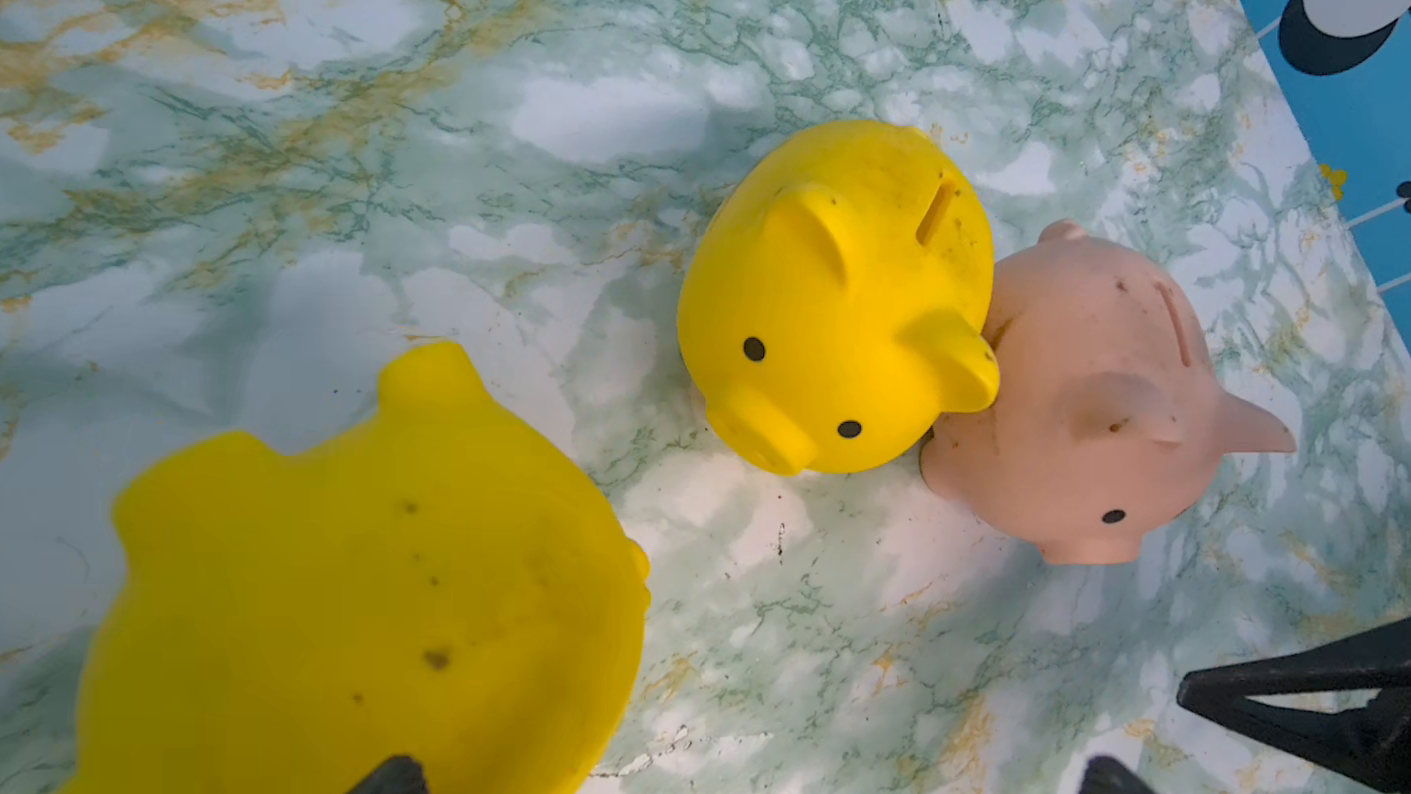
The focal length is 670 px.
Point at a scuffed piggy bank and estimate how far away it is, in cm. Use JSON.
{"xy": [836, 291], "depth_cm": 18.5}
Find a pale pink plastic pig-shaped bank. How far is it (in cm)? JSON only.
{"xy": [1082, 462], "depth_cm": 22.5}
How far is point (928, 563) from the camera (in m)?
0.289
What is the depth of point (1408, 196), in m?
0.530
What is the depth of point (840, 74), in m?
0.336
